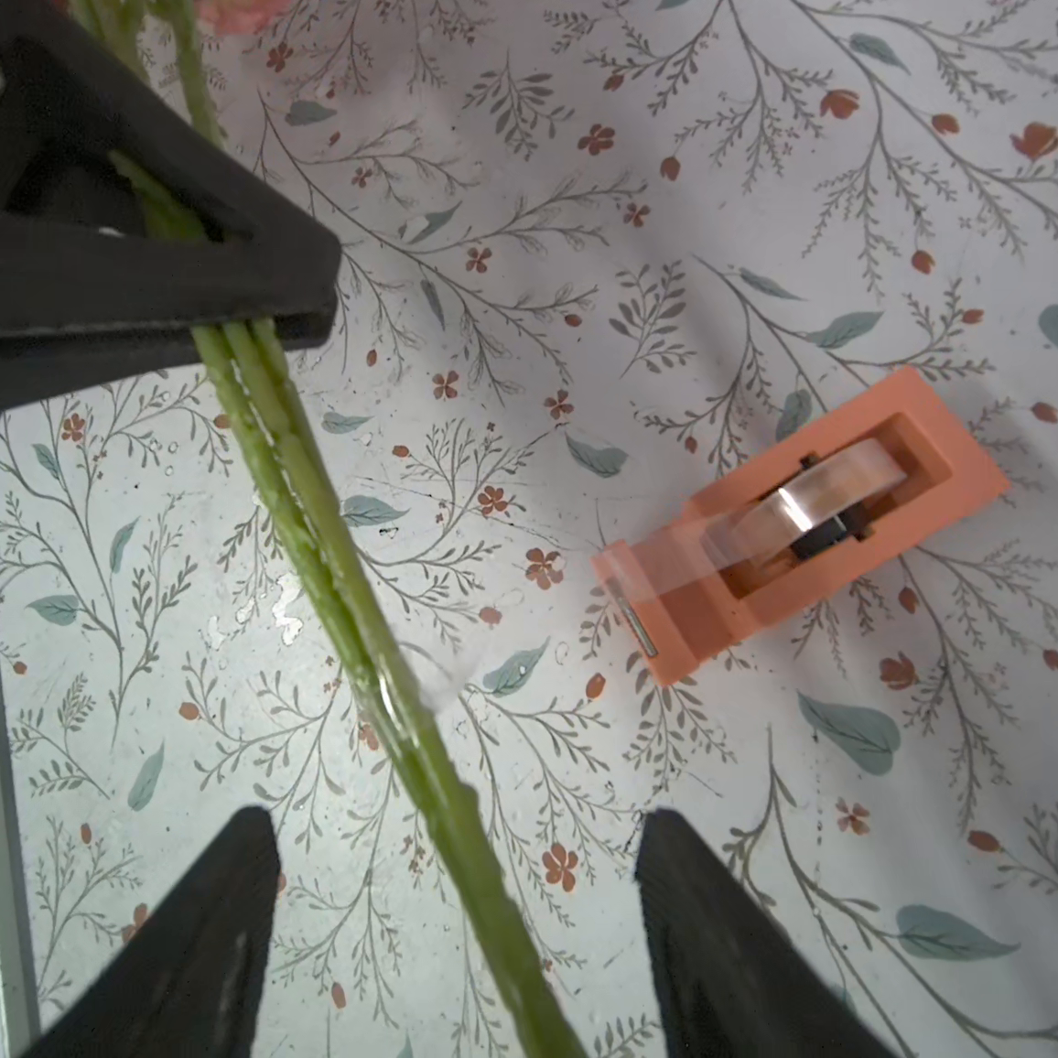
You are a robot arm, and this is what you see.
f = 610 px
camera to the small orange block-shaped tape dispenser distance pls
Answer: Estimated at 172 mm.
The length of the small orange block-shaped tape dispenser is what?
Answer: It measures roughly 112 mm.
